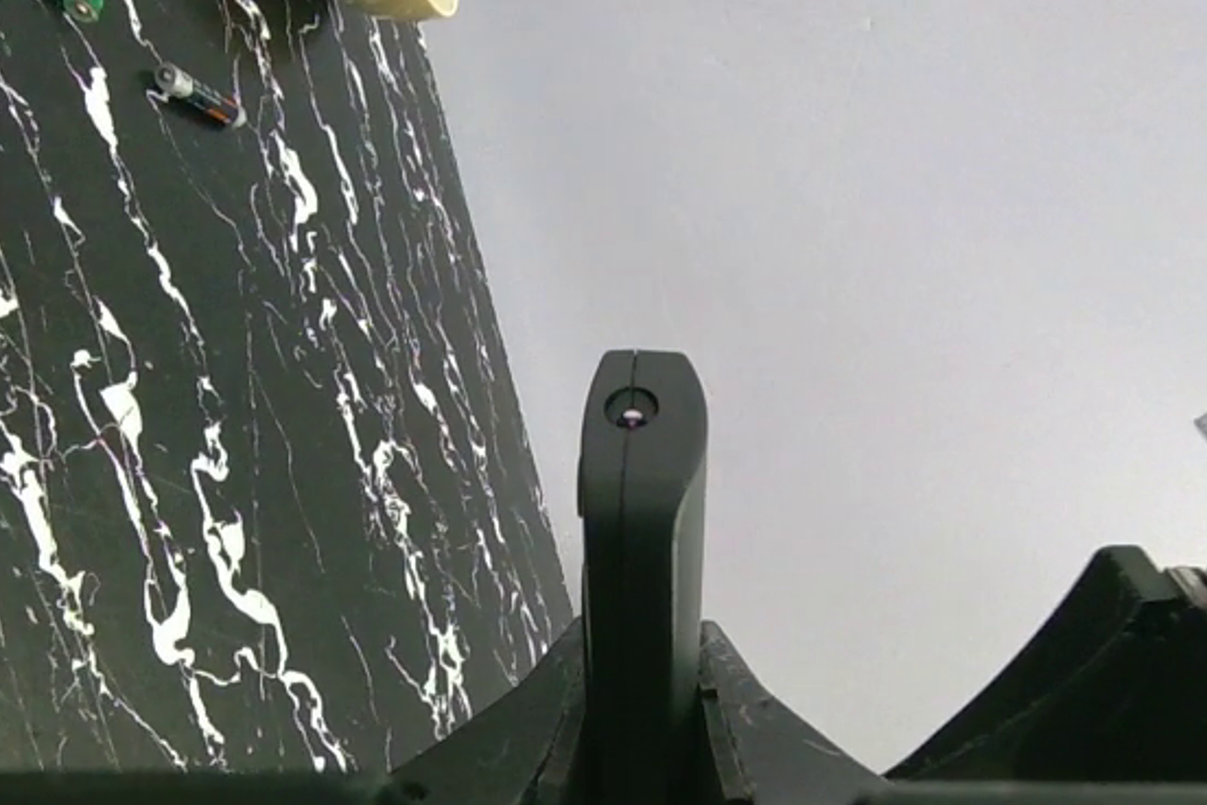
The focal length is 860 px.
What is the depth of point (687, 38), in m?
0.675
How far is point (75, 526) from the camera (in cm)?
25.1
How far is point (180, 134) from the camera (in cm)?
33.2
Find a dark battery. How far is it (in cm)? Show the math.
Location: (178, 84)
Opposite edges: (155, 72), (245, 122)
Span in pixels = √((245 − 155)² + (122 − 72)²) = 103 px
True span ≈ 4.3 cm
Depth = focal length × true span ÷ span in pixels = 860 × 4.3 ÷ 103 = 35.9 cm
